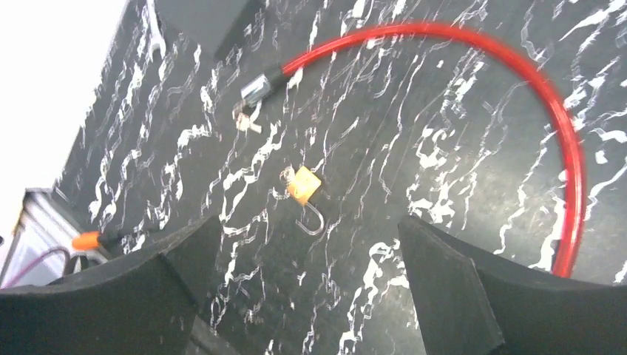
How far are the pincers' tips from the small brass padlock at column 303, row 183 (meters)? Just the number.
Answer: 0.232
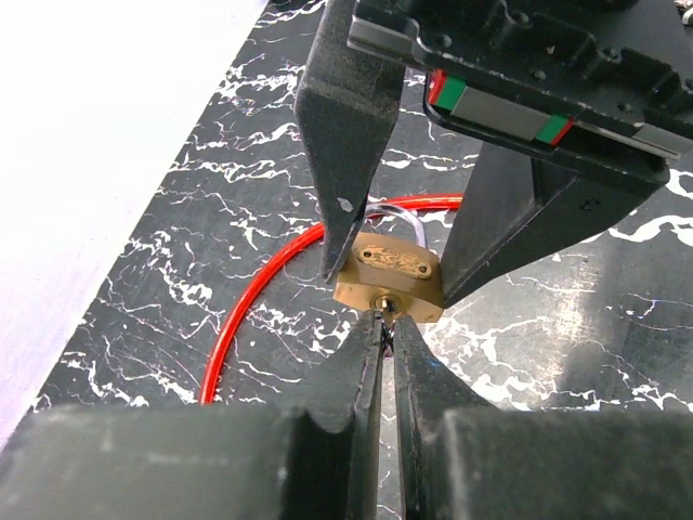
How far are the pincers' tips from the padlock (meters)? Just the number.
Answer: 0.013
